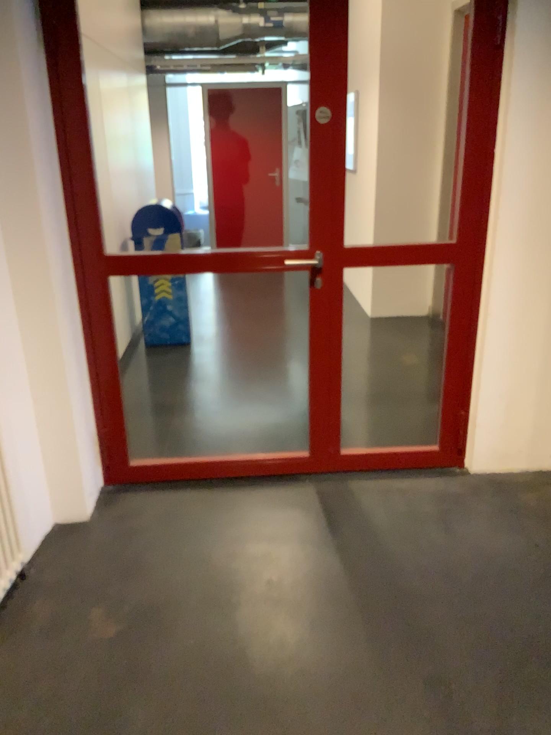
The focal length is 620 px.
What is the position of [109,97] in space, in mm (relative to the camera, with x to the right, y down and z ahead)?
(-1162, -1839, 4352)

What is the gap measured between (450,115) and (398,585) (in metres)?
1.87

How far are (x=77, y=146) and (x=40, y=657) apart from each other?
1830 millimetres

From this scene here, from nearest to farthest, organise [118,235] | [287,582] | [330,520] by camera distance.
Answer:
[287,582] < [330,520] < [118,235]

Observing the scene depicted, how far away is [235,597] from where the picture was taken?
7.21 feet

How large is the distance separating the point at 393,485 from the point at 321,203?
4.32ft

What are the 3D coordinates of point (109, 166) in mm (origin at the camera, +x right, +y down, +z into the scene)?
(-1130, -1319, 4234)

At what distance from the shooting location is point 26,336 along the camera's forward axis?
2336mm

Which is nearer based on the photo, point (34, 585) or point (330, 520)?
point (34, 585)

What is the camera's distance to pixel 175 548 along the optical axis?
2467mm

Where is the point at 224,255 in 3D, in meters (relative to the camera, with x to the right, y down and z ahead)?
(-0.21, -0.43, 2.58)

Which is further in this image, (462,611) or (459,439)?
(459,439)

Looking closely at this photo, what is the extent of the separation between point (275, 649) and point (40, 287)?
1537 millimetres

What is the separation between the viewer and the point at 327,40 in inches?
92.2

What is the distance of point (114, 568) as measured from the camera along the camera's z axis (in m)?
2.36

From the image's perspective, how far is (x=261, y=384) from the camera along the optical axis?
4062 mm

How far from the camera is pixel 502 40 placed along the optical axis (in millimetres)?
2375

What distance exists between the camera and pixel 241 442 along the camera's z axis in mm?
3303

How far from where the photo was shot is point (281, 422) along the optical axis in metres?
3.55

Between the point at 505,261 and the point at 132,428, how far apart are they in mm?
2126

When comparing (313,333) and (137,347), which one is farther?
(137,347)

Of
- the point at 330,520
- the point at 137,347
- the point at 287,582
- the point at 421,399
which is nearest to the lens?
the point at 287,582

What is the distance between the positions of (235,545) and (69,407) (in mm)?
872
